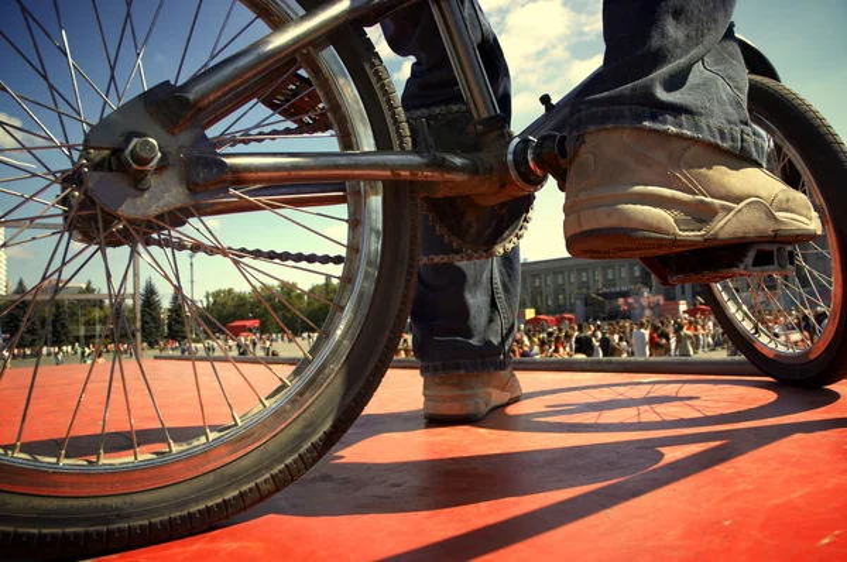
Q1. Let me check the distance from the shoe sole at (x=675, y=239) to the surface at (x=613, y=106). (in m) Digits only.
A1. 0.152

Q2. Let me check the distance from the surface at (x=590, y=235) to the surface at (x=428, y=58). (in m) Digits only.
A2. 0.432

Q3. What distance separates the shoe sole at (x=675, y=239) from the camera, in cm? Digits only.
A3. 79.0

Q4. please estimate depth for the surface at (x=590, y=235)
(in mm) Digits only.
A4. 813

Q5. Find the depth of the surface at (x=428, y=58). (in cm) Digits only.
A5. 111.1

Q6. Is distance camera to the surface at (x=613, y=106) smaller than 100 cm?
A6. Yes

